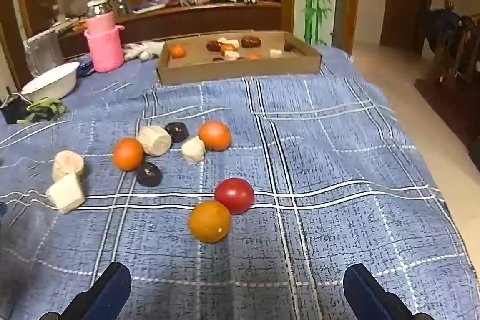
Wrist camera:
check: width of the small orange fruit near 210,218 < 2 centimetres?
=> nope
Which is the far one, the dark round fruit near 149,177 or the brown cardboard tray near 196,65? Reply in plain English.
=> Comparing how far the dark round fruit near 149,177 and the brown cardboard tray near 196,65 are from the camera, the farther is the brown cardboard tray.
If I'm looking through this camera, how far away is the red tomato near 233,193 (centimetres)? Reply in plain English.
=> The red tomato near 233,193 sits 20.1 centimetres from the camera.
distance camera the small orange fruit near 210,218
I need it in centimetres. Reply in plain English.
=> Measured from the camera, the small orange fruit near 210,218 is 18.2 centimetres away.
